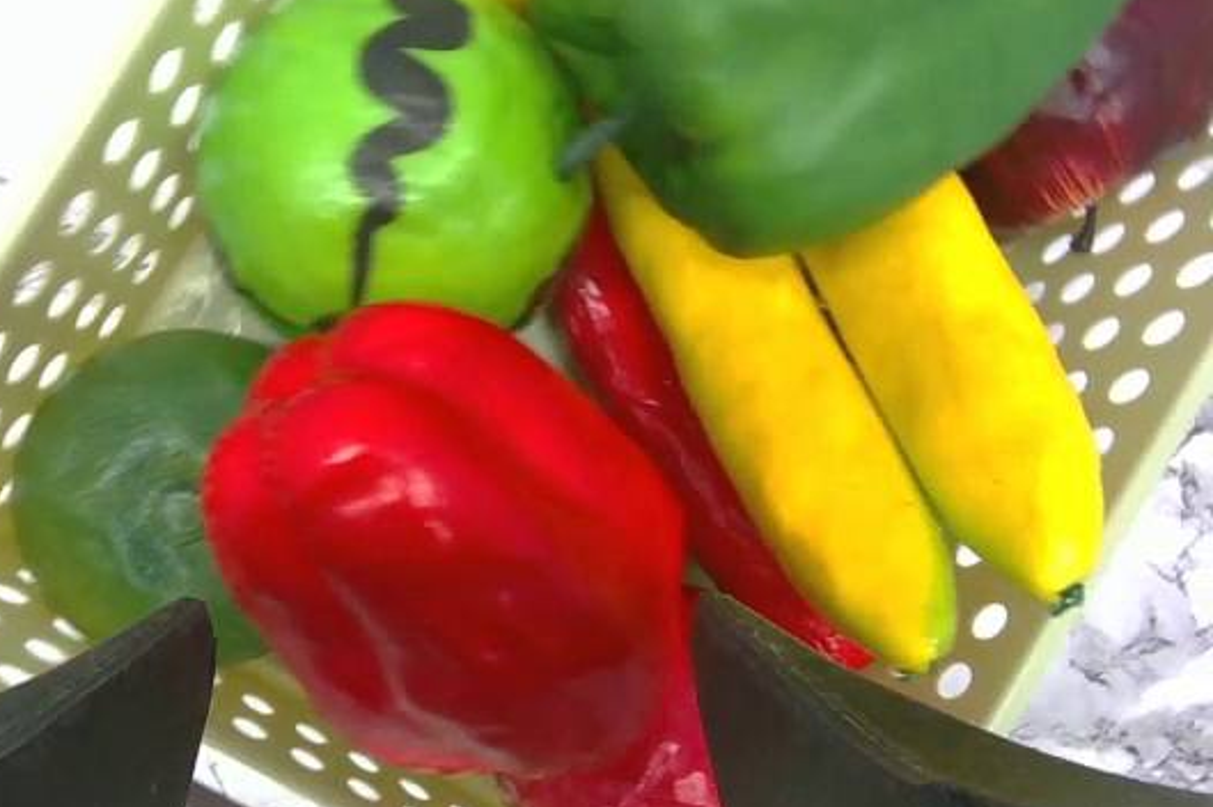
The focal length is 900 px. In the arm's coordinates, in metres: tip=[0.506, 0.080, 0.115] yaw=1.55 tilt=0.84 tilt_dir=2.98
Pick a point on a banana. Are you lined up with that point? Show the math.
Banana: at (847, 400)
Spot straight below the gripper: (448, 614)
Offset right in the image ≈ 0.082 m
Offset up in the image ≈ 0.037 m
Image right, in the arm's axes = (cos(yaw), sin(yaw)) = (cos(1.55), sin(1.55)) = (0.021, 1.000)
Image up, in the arm's axes = (-sin(yaw), cos(yaw)) = (-1.000, 0.021)
Move = offset right × image right + offset up × image up = 0.082 × (0.021, 1.000) + 0.037 × (-1.000, 0.021) = (-0.035, 0.083) m
New position = tip + move = (0.506, 0.080) + (-0.035, 0.083) = (0.471, 0.163) m
Length of the move = √((-0.035)² + 0.083²) = 0.090 m
Lined up (within 0.02 m)? 0.090 ≥ 0.02, so no
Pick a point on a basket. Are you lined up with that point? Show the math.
Basket: at (92, 241)
Spot straight below the gripper: (448, 614)
Offset right in the image ≈ -0.063 m
Offset up in the image ≈ 0.067 m
Image right, in the arm's axes = (cos(yaw), sin(yaw)) = (cos(1.55), sin(1.55)) = (0.021, 1.000)
Image up, in the arm's axes = (-sin(yaw), cos(yaw)) = (-1.000, 0.021)
Move = offset right × image right + offset up × image up = -0.063 × (0.021, 1.000) + 0.067 × (-1.000, 0.021) = (-0.068, -0.062) m
New position = tip + move = (0.506, 0.080) + (-0.068, -0.062) = (0.438, 0.018) m
Length of the move = √((-0.068)² + (-0.062)²) = 0.092 m
Lined up (within 0.02 m)? 0.092 ≥ 0.02, so no
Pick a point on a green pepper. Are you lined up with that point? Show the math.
Green pepper: at (824, 58)
Spot straight below the gripper: (448, 614)
Offset right in the image ≈ 0.054 m
Offset up in the image ≈ 0.084 m
Image right, in the arm's axes = (cos(yaw), sin(yaw)) = (cos(1.55), sin(1.55)) = (0.021, 1.000)
Image up, in the arm's axes = (-sin(yaw), cos(yaw)) = (-1.000, 0.021)
Move = offset right × image right + offset up × image up = 0.054 × (0.021, 1.000) + 0.084 × (-1.000, 0.021) = (-0.083, 0.056) m
New position = tip + move = (0.506, 0.080) + (-0.083, 0.056) = (0.423, 0.136) m
Length of the move = √((-0.083)² + 0.056²) = 0.100 m
Lined up (within 0.02 m)? 0.100 ≥ 0.02, so no
